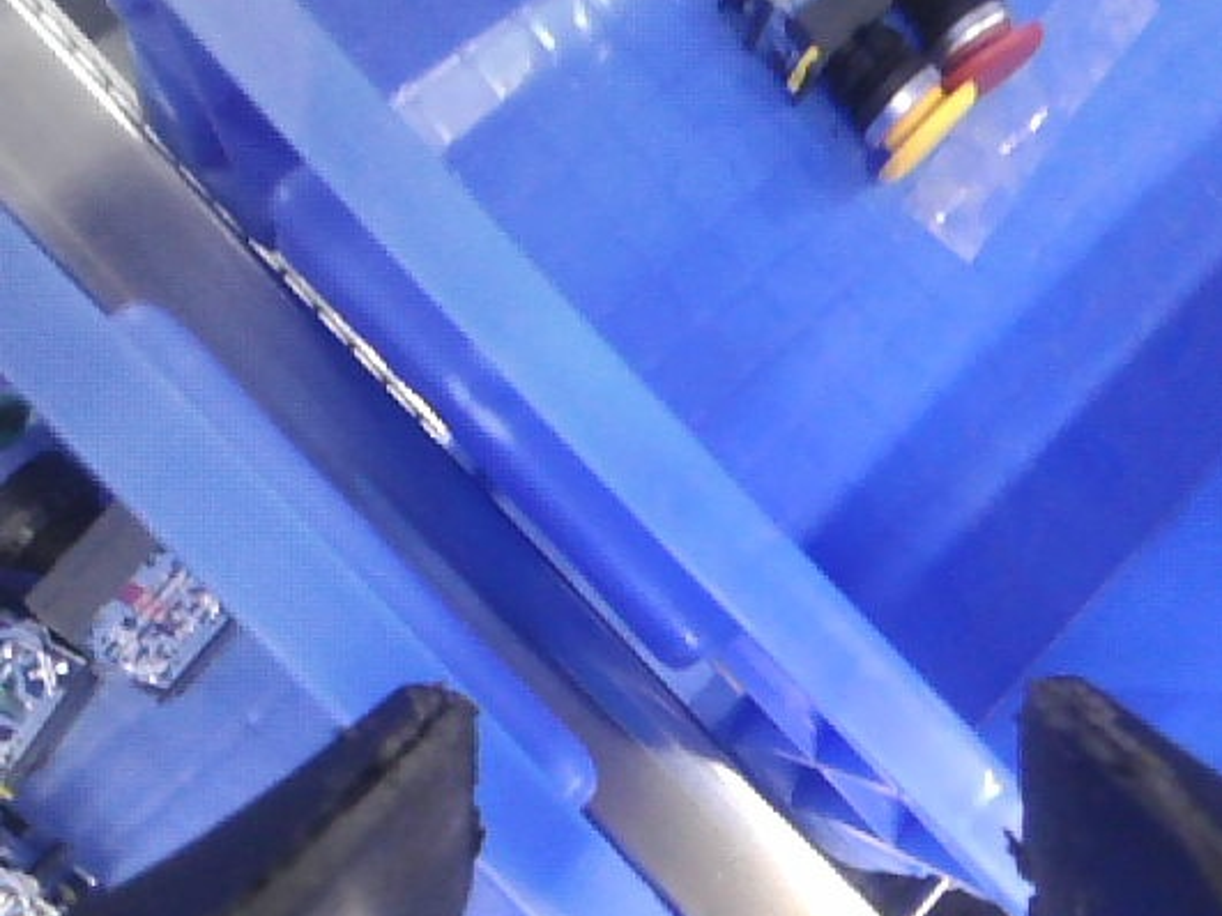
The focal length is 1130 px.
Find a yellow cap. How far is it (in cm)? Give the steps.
Position in the image: (928, 134)
Edges: (882, 180), (975, 87)
Size in pixels = sqrt((975 - 882)^2 + (180 - 87)^2) = 132 px
True size ≈ 4.0 cm
Depth = focal length * true size / size in pixels = 1130 * 4.0 / 132 = 34.2 cm
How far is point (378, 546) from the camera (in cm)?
17.9
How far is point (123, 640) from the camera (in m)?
0.269
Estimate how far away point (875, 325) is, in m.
0.365
